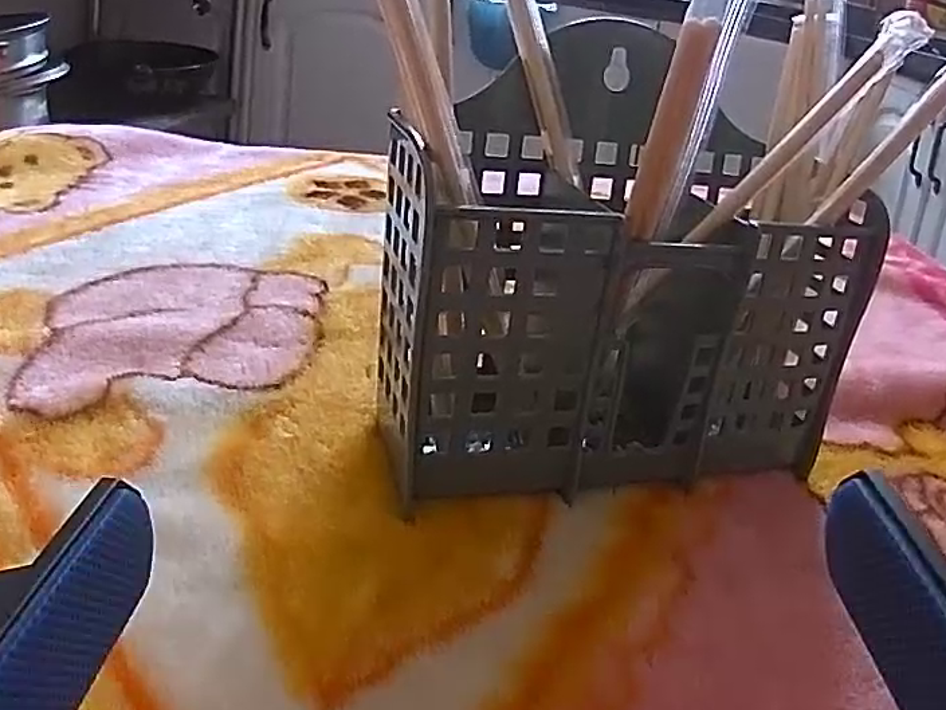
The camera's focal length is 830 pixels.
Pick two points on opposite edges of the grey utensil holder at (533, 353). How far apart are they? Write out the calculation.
Actual size ≈ 17.4 cm
Opposite edges: (605, 19), (647, 480)
Apparent size = sqrt((647 - 605)^2 + (480 - 19)^2) = 463 px
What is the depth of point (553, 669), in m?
0.208
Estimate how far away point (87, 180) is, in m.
0.565
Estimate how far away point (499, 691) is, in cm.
19.9
